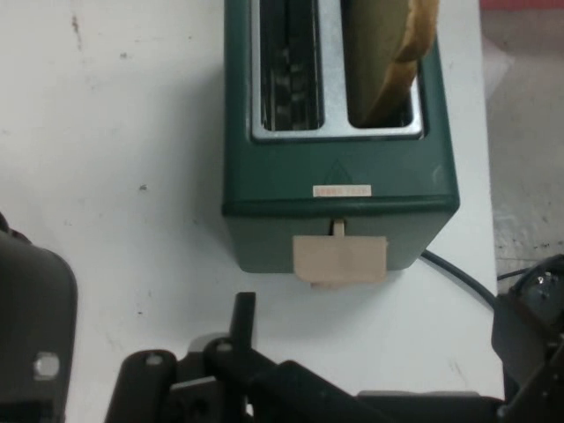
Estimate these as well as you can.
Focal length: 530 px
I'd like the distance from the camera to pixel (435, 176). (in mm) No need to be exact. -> 284
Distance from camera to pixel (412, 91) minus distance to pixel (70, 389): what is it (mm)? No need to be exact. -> -112
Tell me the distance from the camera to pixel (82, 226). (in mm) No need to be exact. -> 450
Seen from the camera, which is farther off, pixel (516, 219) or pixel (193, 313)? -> pixel (516, 219)
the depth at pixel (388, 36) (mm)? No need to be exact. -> 285
